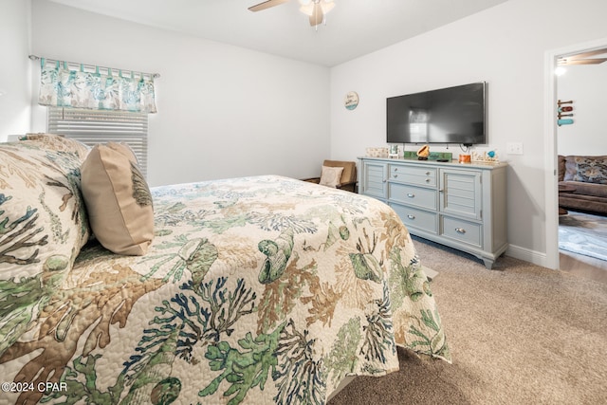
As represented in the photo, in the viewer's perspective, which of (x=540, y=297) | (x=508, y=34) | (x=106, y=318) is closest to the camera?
(x=106, y=318)

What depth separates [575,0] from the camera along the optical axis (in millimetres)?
2381

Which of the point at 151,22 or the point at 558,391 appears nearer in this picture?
the point at 558,391

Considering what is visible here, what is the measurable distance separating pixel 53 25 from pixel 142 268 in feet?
11.6

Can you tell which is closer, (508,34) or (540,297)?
(540,297)

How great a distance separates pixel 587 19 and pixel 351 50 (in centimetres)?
258

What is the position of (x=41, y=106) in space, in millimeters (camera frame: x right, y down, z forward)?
(-2675, -977, 2814)

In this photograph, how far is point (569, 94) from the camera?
5.18 meters

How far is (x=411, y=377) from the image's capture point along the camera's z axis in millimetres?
1426

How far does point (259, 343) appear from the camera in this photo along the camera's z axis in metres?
0.89

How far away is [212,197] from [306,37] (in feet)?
9.64

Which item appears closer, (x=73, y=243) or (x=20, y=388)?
(x=20, y=388)

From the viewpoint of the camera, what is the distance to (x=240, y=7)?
2848 mm

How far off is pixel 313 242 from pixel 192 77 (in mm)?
3446

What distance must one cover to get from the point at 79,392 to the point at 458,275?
2768 mm

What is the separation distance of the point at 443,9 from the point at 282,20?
5.70ft

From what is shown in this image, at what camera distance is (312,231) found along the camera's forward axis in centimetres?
112

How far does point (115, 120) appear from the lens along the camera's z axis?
3.16 meters

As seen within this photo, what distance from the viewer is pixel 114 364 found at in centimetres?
64

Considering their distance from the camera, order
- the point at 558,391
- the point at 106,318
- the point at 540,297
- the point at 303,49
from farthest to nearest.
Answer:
the point at 303,49 → the point at 540,297 → the point at 558,391 → the point at 106,318

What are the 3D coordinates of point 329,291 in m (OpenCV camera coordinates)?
(0.11, 0.36, 1.12)

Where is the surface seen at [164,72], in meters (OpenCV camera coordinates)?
(-1.72, -1.61, 3.42)

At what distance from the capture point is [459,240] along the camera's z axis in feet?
9.59
